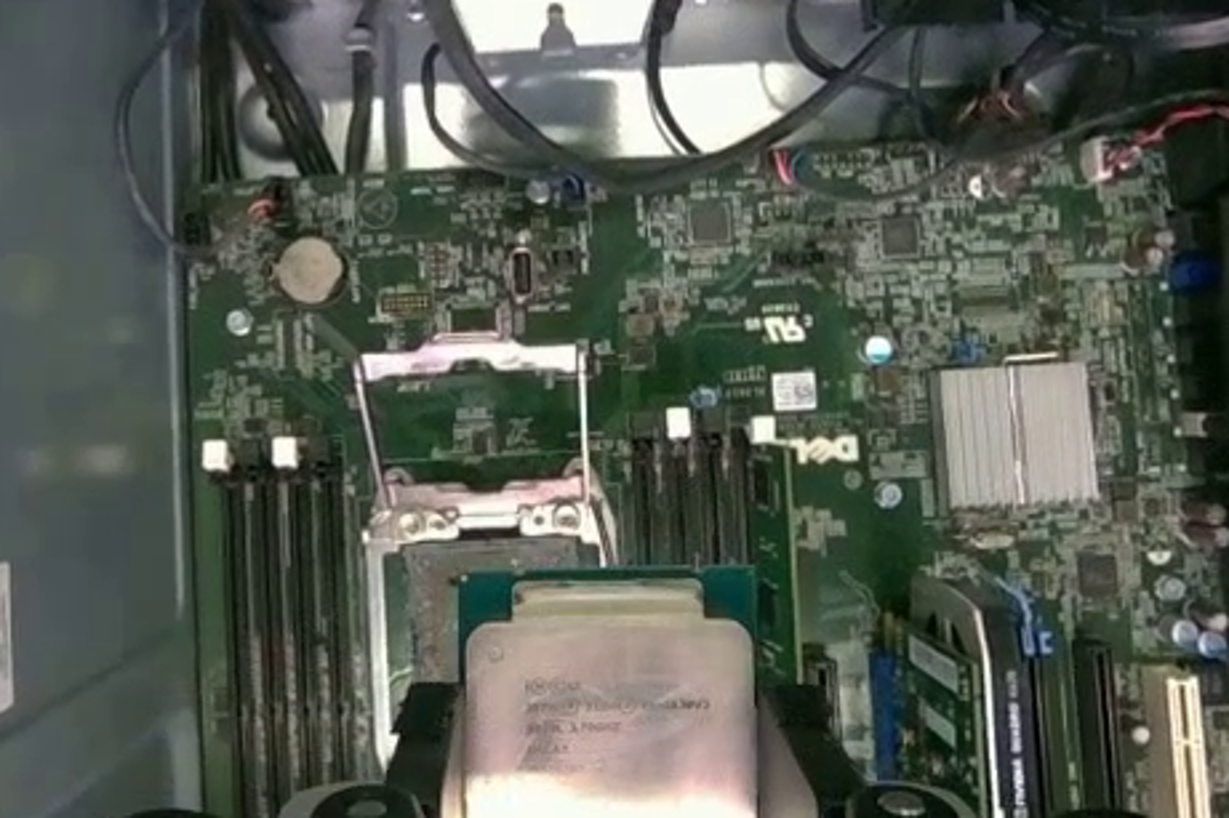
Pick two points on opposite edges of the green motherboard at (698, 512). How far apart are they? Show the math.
True span ≈ 30.0 cm
Endpoints: (195, 512), (1187, 512)
Span in the image = 1187 - 195 = 992 px
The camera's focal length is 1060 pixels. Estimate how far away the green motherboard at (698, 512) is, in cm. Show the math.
Depth = focal length * true span / span in the image = 1060 * 30.0 / 992 = 32.1 cm
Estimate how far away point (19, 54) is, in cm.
23.3
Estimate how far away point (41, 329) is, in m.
0.238
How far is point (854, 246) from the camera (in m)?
0.324
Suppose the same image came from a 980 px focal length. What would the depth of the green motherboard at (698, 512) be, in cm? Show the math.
Depth = focal length * true span / span in the image = 980 * 30.0 / 992 = 29.6 cm
